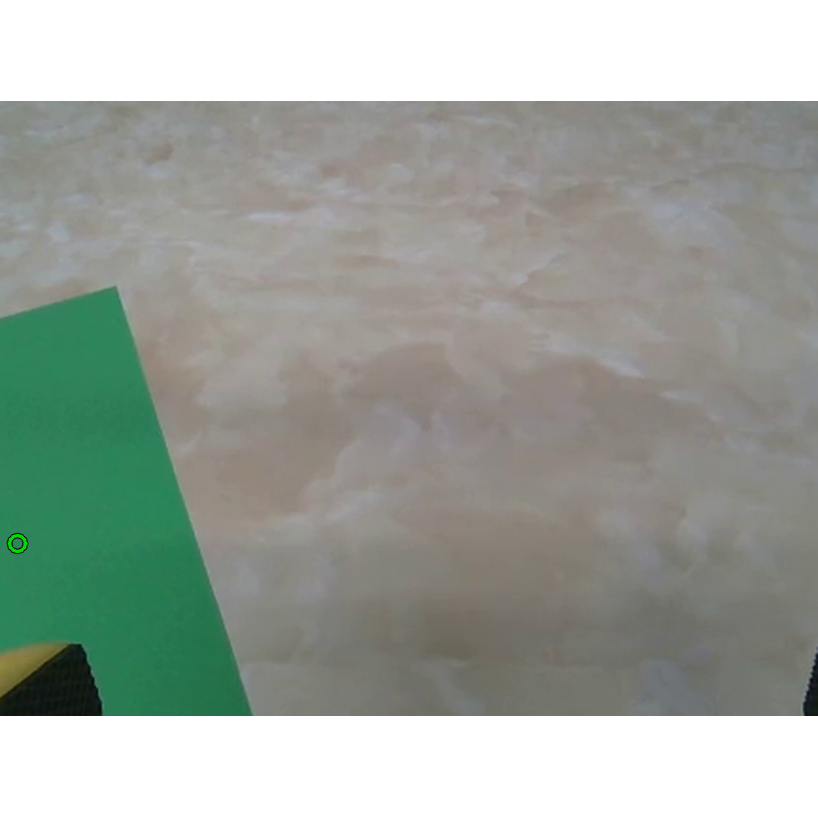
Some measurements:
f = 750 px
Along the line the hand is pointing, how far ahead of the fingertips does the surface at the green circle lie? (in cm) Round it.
9

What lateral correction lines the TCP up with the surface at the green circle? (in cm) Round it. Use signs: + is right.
-12

